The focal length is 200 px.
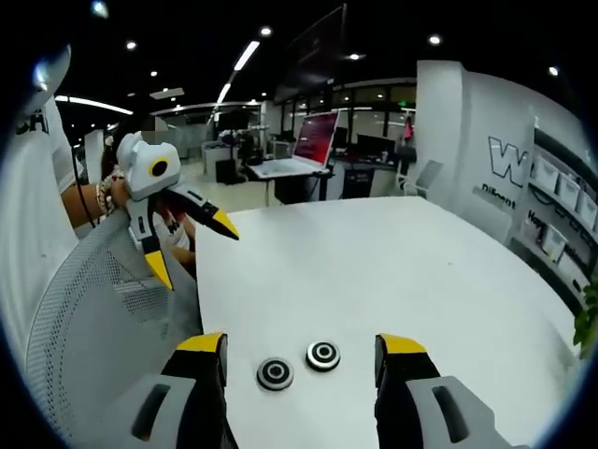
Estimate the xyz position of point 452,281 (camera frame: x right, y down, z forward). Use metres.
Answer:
(0.373, 0.105, 0.374)

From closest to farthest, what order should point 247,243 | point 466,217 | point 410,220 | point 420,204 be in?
point 247,243 → point 410,220 → point 420,204 → point 466,217

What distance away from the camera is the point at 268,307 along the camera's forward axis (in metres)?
0.299

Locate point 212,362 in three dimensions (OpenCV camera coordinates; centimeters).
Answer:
(-4.1, 5.7, 7.2)

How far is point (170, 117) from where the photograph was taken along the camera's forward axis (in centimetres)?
338.8

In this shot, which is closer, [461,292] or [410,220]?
[461,292]

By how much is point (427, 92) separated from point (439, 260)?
2516mm

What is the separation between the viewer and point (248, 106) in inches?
158.03

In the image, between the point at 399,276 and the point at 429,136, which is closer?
the point at 399,276

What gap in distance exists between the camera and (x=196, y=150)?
3.935 m

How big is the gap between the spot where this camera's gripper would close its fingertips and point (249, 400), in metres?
0.147

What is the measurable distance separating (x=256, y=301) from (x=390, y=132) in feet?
11.407

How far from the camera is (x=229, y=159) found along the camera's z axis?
3.110 meters

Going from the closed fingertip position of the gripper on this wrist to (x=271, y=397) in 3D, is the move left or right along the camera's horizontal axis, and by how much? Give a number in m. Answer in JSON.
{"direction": "left", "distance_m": 0.039}

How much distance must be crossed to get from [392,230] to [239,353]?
0.550m

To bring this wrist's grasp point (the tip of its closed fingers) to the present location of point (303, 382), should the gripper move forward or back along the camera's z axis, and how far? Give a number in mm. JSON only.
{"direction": "forward", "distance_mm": 70}

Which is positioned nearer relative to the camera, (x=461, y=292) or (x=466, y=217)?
(x=461, y=292)

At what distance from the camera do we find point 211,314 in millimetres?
269

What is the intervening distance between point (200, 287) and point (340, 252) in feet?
1.019

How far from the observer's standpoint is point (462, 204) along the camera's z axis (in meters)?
1.583

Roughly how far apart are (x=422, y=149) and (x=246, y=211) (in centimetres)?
234.2

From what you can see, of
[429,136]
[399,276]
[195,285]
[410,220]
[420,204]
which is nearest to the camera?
[195,285]

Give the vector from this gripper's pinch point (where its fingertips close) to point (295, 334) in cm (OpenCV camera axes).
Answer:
(-1.2, 7.5, 13.4)

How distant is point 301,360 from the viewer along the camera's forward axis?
22.3 cm

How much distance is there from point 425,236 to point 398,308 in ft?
1.266

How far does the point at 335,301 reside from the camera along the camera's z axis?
32.0 centimetres

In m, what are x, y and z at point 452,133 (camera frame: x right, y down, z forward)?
(1.718, -1.196, 1.507)
